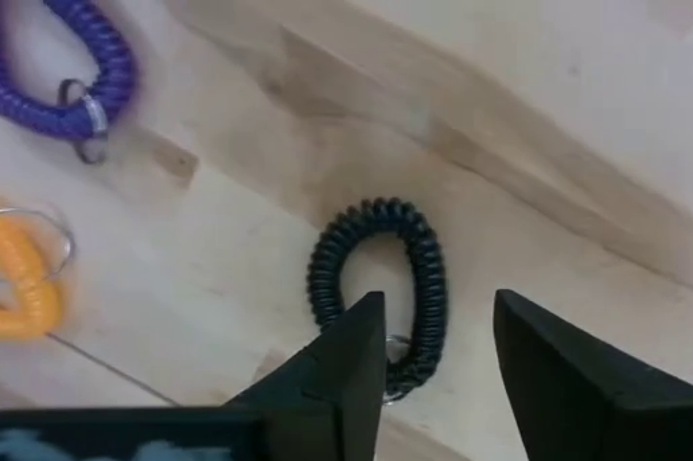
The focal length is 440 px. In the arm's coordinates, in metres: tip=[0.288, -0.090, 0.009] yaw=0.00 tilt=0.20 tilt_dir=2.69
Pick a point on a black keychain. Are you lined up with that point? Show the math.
Black keychain: pixel (429, 296)
Going straight down, the gripper lands at: (455, 284)
Gap right in the picture ~ -0.007 m
Gap up in the picture ~ -0.003 m
Picture right, in the arm's axes = (cos(yaw), sin(yaw)) = (cos(0.00), sin(0.00)) = (1.000, 0.000)
Picture up, in the arm's axes = (-sin(yaw), cos(yaw)) = (0.000, 1.000)
Move = gap right * picture right + gap up * picture up = -0.007 * (1.000, 0.000) + (-0.003) * (0.000, 1.000) = (-0.007, -0.003) m
Goal = tip + move = (0.288, -0.090) + (-0.007, -0.003) = (0.281, -0.093) m
Length of the move = sqrt((-0.007)**2 + (-0.003)**2) = 0.008 m
Lined up (within 0.02 m)? 0.008 < 0.02, so yes
